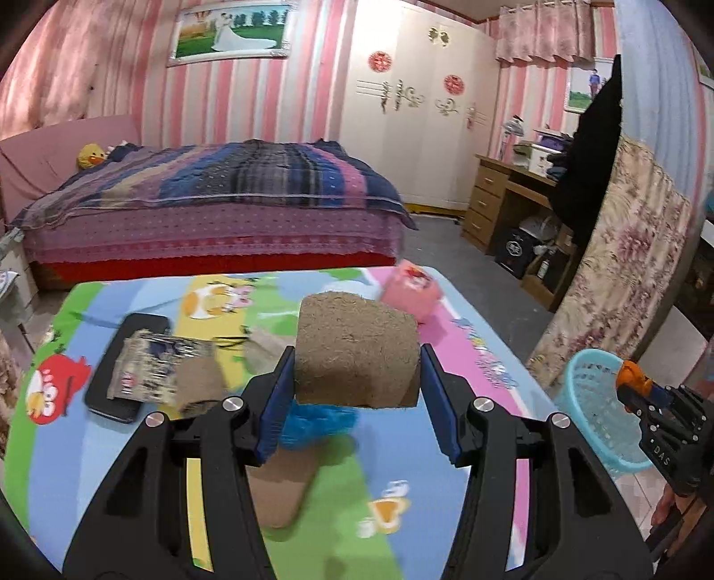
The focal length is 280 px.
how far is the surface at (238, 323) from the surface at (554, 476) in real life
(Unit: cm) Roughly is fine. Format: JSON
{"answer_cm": 34}
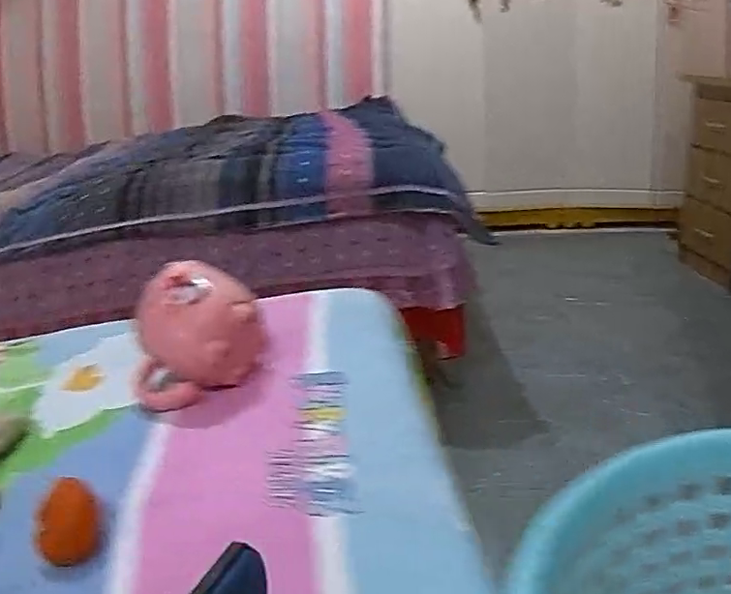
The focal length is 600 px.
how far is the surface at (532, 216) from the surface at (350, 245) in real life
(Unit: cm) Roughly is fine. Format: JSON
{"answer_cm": 162}
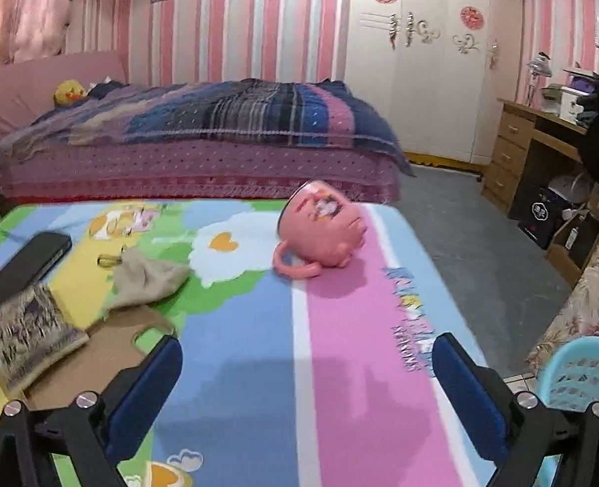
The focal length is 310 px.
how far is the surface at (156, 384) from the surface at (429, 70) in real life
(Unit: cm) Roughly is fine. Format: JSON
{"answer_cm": 257}
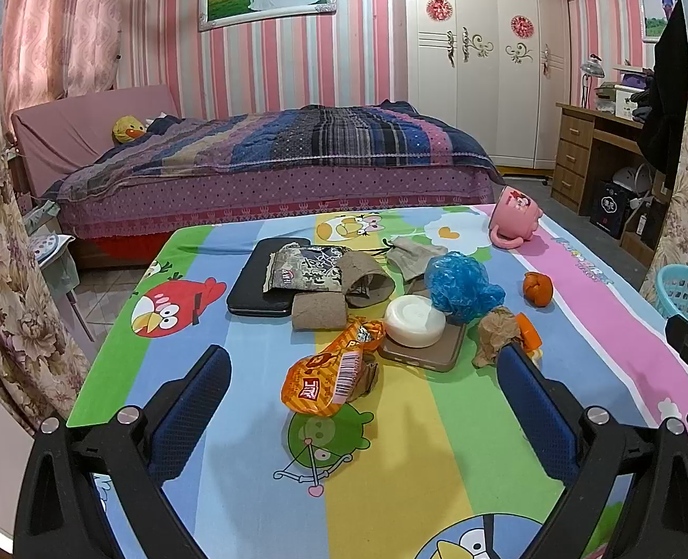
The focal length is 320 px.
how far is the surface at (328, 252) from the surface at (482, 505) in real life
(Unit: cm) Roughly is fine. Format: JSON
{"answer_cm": 32}
